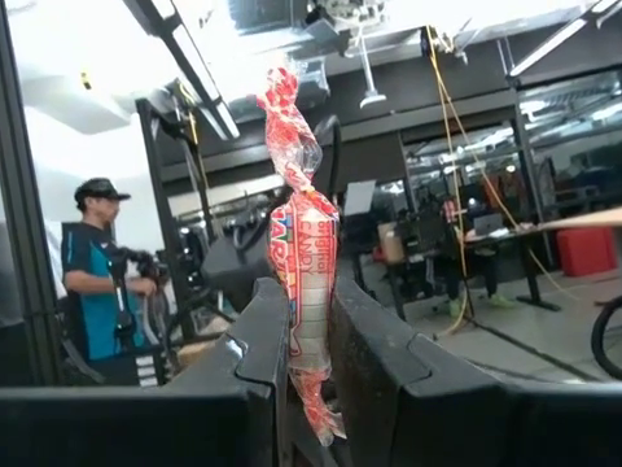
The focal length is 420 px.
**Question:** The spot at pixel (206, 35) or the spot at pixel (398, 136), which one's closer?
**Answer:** Closer: the spot at pixel (206, 35)

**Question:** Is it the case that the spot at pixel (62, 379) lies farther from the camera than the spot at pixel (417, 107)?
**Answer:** no

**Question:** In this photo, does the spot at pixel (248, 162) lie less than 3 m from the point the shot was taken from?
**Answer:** no

